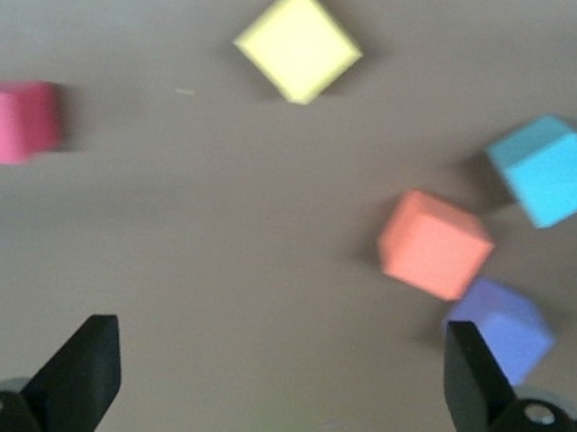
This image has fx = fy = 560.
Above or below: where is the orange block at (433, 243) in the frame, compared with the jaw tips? Above.
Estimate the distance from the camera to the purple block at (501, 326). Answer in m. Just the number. 0.468
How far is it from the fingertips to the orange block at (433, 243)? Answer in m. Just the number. 0.305
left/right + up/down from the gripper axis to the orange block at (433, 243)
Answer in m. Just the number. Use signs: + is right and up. 0.103, -0.048
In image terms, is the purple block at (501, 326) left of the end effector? No.
